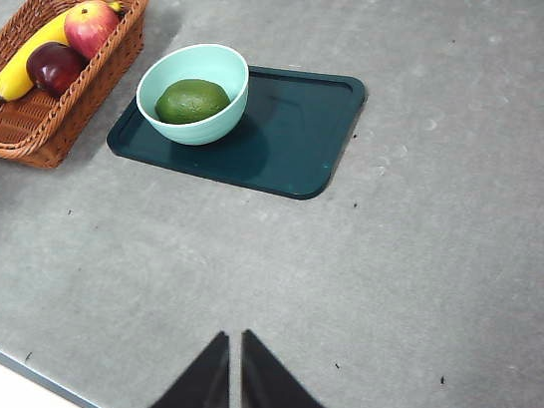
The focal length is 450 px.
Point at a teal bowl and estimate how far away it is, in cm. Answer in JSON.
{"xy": [193, 133], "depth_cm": 44.9}
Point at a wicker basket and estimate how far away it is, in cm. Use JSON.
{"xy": [7, 120], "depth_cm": 58.4}
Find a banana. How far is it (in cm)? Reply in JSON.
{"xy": [29, 49], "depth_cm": 57.2}
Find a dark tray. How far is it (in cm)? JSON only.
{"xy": [295, 131], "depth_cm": 47.6}
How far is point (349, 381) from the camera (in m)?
0.340
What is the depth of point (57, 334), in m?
0.417
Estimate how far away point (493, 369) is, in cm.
32.3
